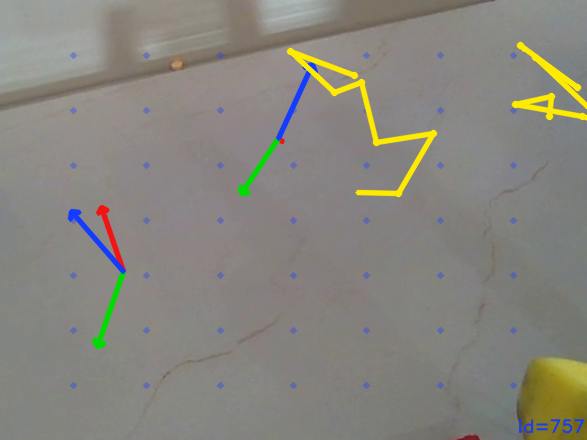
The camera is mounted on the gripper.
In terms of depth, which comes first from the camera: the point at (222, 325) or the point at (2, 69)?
point at (222, 325)
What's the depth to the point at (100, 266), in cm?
35.6
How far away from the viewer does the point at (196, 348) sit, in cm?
31.8
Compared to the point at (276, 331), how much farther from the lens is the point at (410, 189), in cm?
6.9
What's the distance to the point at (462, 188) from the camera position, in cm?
39.2
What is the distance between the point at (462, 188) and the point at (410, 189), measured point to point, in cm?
3.6
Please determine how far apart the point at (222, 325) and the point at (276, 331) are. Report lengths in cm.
3.2
